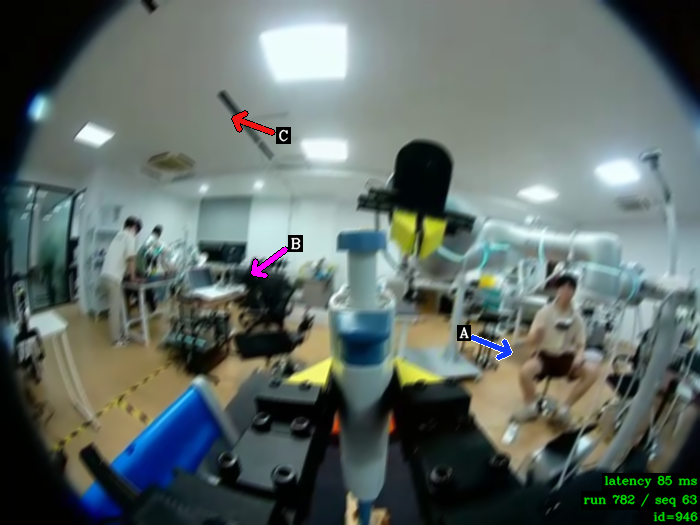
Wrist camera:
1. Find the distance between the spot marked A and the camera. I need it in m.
Looks like 2.85 m.
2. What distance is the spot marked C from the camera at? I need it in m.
It's about 1.84 m away.
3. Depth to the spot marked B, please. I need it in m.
It's 4.45 m away.
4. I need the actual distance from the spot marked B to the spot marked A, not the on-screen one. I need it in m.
I get 4.88 m.
